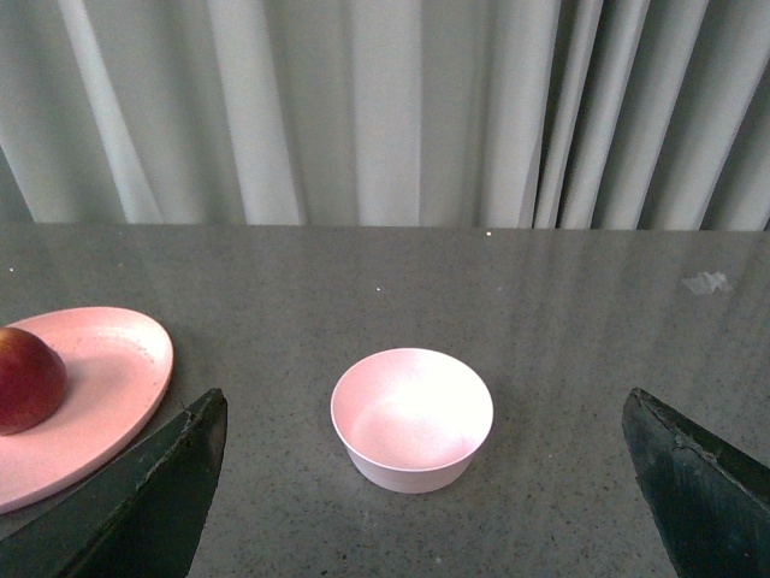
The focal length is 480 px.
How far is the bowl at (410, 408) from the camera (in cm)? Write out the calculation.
Actual size ≈ 12.1 cm
Opposite edges: (382, 352), (448, 483)
Apparent size = √((448 - 382)² + (483 - 352)²) = 147 px
Depth = focal length · actual size / apparent size = 480 · 12.1 / 147 = 39.5 cm
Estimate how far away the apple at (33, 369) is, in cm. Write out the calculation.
Actual size ≈ 7.5 cm
Opposite edges: (33, 334), (33, 425)
Apparent size = 425 - 334 = 91 px
Depth = focal length · actual size / apparent size = 480 · 7.5 / 91 = 39.6 cm
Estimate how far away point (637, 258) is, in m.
0.650
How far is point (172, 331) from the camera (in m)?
0.510
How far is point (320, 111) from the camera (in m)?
0.652
